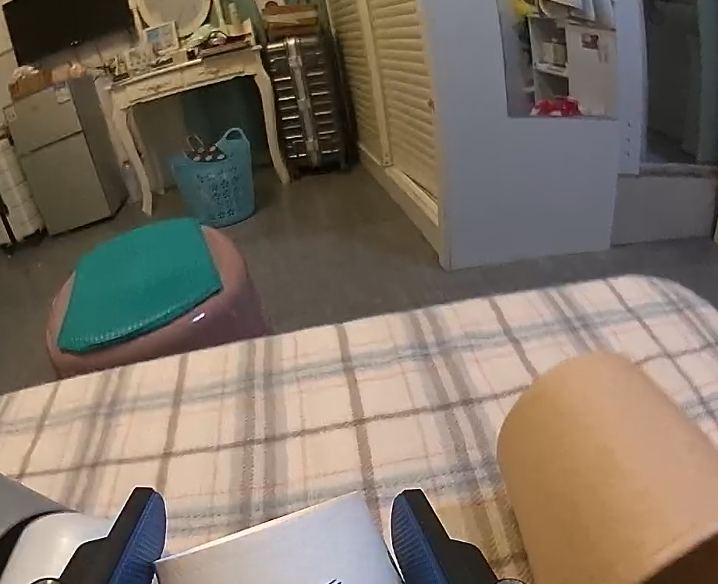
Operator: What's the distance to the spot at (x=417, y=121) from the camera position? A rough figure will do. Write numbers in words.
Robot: One hundred forty-two centimetres
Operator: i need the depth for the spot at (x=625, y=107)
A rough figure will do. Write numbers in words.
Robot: One hundred twenty-five centimetres
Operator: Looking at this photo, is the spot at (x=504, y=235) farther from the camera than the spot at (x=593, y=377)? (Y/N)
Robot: Y
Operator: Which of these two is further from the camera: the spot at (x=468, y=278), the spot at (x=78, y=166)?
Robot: The spot at (x=78, y=166)
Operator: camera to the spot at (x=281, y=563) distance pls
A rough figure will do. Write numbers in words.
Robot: Eight centimetres
